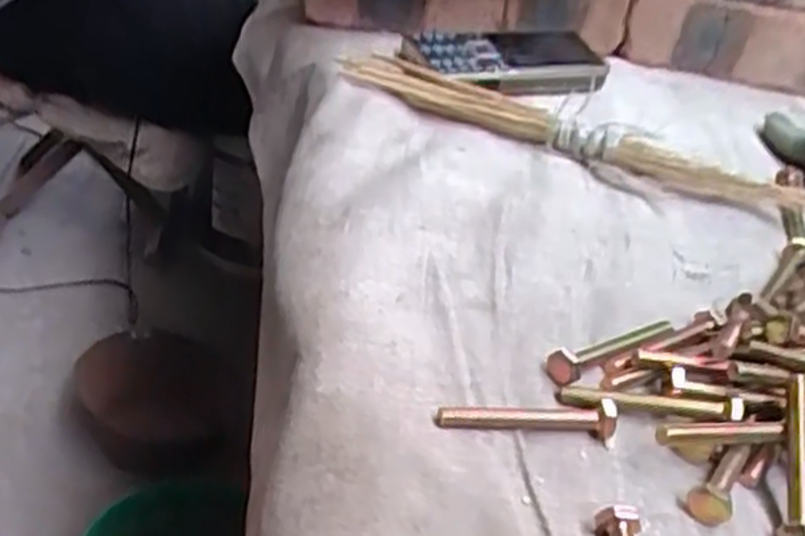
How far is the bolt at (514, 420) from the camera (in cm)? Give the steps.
Endpoints: (436, 426), (617, 419)
Actual span ≈ 6.7 cm
Span in the image = √((617 - 436)² + (426 - 419)²) = 181 px
Focal length ≈ 870 px
Depth = focal length · actual span / span in the image = 870 · 6.7 / 181 = 32.2 cm
